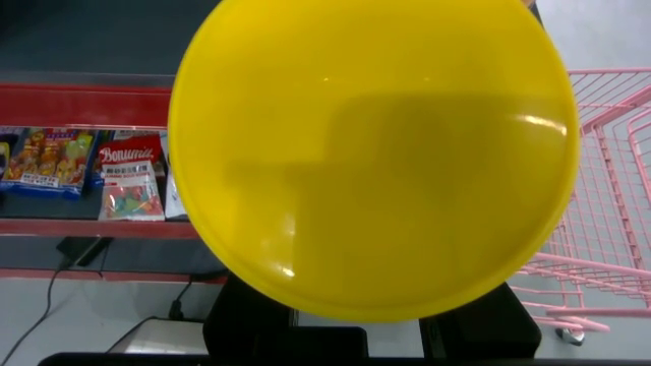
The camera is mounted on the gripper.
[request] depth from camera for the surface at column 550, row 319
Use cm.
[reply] Approximately 98.0 cm
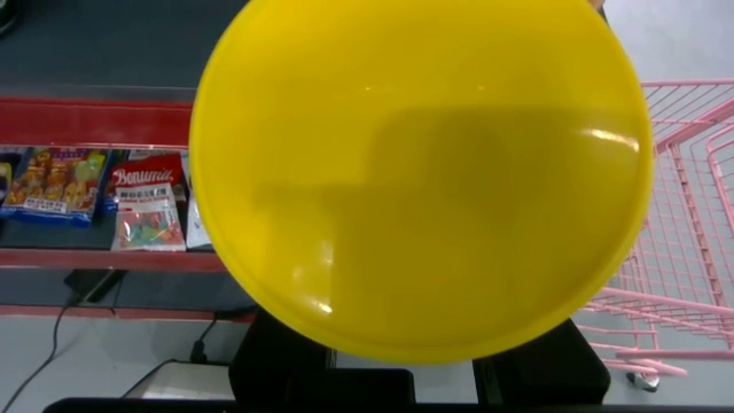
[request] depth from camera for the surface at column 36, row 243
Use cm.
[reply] Approximately 66.4 cm
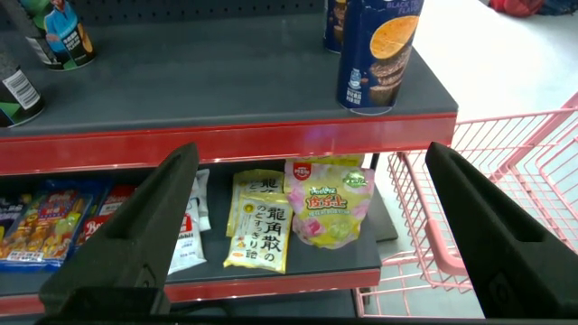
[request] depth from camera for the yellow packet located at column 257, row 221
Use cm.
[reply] Approximately 68.1 cm
